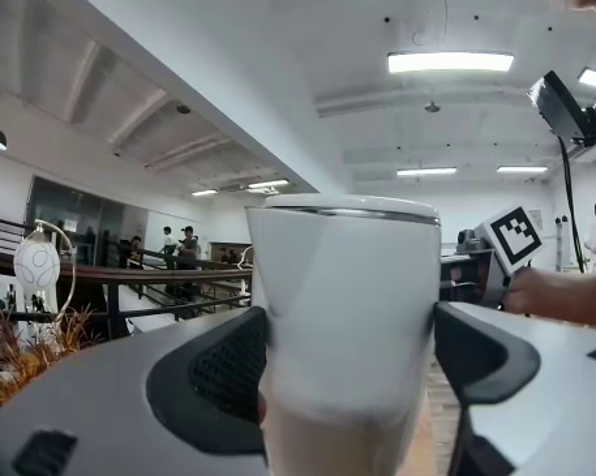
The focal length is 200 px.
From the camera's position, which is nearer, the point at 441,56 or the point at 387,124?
the point at 441,56

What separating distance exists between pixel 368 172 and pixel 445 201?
222.1 centimetres

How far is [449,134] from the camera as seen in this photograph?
276.8 cm

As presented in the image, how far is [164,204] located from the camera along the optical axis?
19.417ft

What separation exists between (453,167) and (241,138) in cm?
385.3

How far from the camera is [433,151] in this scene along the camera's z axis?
3374mm

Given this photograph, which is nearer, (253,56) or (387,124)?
(253,56)

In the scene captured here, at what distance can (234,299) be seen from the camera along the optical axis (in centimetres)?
171.3

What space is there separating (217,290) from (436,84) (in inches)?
175.02

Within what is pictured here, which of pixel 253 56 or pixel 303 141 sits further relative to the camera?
pixel 303 141

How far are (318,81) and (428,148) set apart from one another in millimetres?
2688

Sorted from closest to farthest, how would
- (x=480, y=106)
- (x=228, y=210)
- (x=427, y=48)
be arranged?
(x=427, y=48), (x=480, y=106), (x=228, y=210)

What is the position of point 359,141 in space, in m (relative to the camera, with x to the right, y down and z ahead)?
(1.197, -1.984, 3.599)

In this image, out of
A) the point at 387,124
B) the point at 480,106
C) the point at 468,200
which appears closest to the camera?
the point at 480,106

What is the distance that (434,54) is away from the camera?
973 millimetres

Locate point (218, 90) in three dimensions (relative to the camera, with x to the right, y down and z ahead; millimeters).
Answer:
(-668, -1088, 1279)

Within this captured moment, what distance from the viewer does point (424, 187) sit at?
4.378 metres

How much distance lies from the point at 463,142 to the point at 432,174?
4.212ft

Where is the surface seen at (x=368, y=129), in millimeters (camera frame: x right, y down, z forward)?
(1256, -2042, 3194)

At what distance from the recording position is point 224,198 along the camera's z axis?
22.830ft

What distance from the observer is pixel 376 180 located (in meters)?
4.922

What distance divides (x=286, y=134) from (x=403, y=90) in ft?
6.190

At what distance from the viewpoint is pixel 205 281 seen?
1.386m
